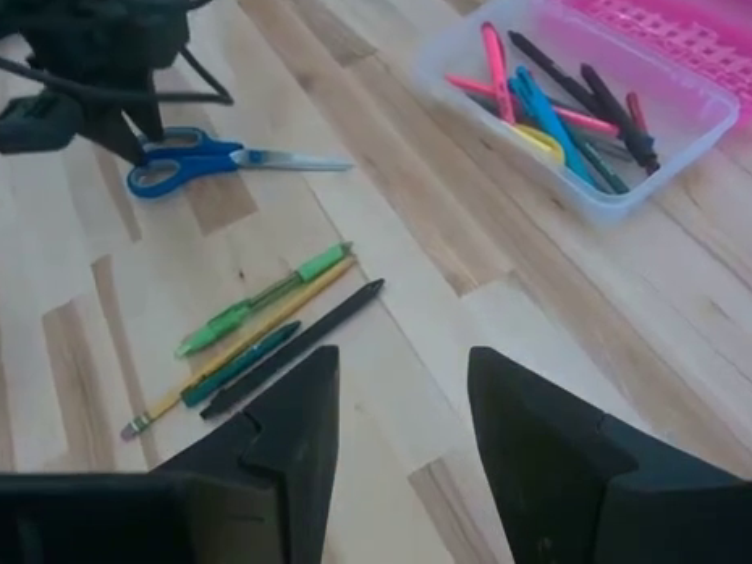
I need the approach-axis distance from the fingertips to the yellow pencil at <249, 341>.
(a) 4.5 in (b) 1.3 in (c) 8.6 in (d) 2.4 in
(c)
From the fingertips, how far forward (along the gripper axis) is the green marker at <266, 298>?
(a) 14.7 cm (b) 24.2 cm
(b)
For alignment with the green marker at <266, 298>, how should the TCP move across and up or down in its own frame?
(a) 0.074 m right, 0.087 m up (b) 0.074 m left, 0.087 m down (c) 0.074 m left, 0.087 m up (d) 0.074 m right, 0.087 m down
(b)
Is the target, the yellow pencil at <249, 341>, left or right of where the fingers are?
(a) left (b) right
(a)
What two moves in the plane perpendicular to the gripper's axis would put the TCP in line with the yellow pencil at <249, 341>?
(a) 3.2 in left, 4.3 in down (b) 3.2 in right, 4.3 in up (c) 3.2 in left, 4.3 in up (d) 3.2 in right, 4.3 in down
(a)
